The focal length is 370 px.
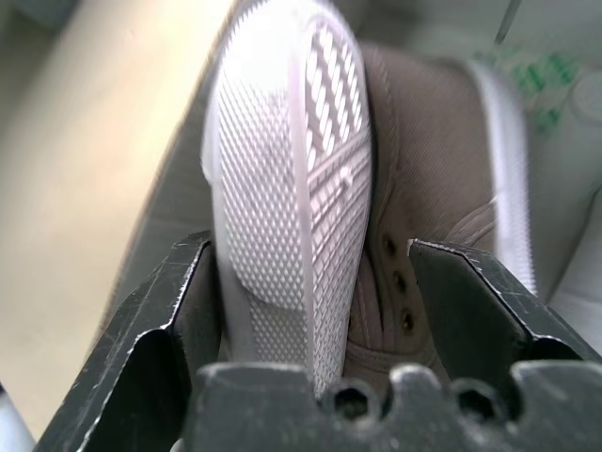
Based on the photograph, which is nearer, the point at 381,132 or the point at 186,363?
the point at 186,363

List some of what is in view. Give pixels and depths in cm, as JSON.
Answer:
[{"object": "white sole", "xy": [281, 179], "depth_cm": 7.6}]

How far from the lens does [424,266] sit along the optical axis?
93 millimetres

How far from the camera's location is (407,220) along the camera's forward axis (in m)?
0.112

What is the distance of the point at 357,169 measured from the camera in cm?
9.8

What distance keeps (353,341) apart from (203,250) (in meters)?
0.058

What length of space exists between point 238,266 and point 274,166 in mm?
22

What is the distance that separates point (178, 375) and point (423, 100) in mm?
100

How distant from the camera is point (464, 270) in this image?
7.7 centimetres

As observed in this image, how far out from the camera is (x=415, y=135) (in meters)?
0.111

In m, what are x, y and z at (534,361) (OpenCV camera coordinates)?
(0.040, 0.023, 0.062)

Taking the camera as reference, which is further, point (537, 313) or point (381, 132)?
point (381, 132)

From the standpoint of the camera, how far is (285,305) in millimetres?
78

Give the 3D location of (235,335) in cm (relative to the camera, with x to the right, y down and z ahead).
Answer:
(-1.4, 2.5, 8.4)

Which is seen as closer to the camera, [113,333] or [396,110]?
[113,333]

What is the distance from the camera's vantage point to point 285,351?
0.270 ft

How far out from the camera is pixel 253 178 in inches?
3.01
